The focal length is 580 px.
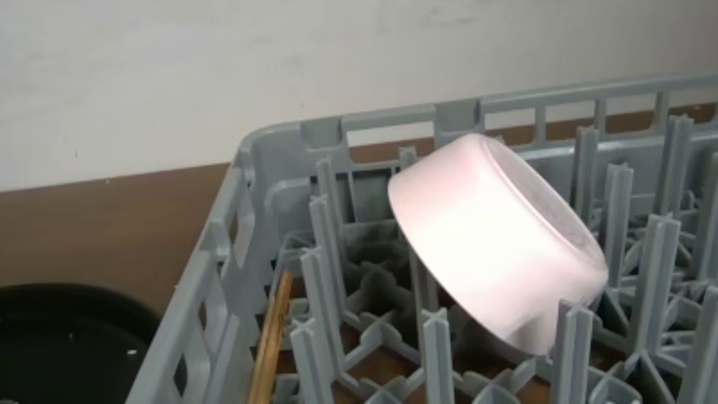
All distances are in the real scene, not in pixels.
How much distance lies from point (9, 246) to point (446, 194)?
457 millimetres

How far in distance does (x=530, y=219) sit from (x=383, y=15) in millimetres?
362

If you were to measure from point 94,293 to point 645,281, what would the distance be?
349 mm

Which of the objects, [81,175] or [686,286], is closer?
[686,286]

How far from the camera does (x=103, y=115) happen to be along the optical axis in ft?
2.008

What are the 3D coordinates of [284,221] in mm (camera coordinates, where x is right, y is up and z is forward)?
(-56, -15, 433)

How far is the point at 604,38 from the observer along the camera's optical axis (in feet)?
1.913

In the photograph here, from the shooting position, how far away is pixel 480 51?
0.588 metres

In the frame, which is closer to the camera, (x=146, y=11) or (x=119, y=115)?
(x=146, y=11)

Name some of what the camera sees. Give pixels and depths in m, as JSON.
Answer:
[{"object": "wooden chopstick", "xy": [262, 403], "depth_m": 0.289}, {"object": "white bowl", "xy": [505, 241], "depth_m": 0.262}]

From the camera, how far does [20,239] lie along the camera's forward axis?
1.769 ft

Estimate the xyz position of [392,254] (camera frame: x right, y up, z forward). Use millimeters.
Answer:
(22, -37, 413)

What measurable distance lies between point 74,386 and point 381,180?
0.253 meters

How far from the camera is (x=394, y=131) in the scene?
1.534ft

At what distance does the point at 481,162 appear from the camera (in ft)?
0.918

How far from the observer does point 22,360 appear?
0.373 metres

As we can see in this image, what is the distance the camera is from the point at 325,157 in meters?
0.428

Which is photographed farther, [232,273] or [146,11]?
[146,11]
